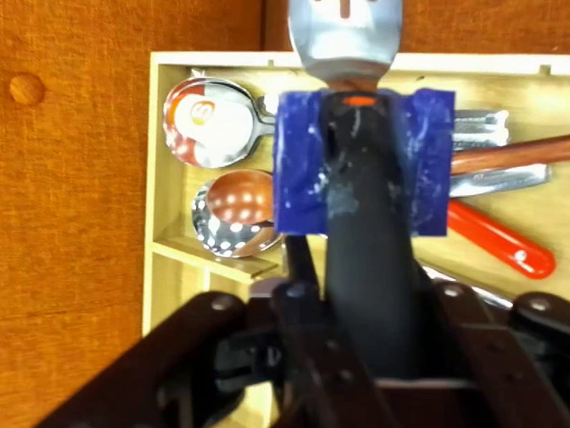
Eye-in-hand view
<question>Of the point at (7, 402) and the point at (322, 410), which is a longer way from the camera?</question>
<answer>point at (7, 402)</answer>
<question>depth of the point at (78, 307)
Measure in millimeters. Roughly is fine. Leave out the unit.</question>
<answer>402</answer>
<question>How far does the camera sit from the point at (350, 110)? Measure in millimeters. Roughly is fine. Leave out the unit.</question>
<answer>155</answer>
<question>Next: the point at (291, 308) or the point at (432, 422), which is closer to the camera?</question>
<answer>point at (432, 422)</answer>
